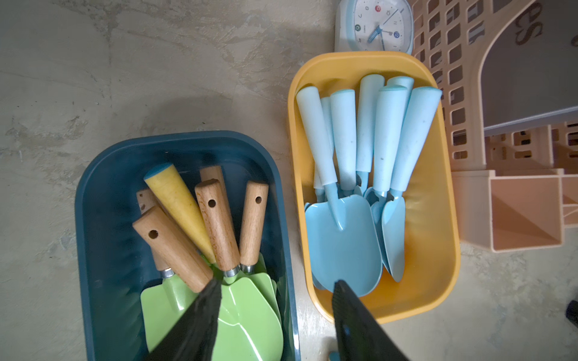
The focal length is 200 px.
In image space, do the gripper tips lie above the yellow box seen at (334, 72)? no
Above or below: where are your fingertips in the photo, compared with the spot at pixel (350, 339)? above
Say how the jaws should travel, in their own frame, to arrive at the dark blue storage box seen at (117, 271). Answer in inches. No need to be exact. left by 6 inches; down by 3 inches; forward by 3 inches
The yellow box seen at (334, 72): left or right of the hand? right
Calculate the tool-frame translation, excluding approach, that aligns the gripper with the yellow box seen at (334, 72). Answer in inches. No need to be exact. right by 2 inches; up by 3 inches
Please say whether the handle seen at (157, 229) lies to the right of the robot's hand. no
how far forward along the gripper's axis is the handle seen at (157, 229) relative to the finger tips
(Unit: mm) ~60 millimetres
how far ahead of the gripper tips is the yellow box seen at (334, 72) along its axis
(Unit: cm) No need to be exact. ~16 centimetres
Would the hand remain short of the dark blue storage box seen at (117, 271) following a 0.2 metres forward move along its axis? no
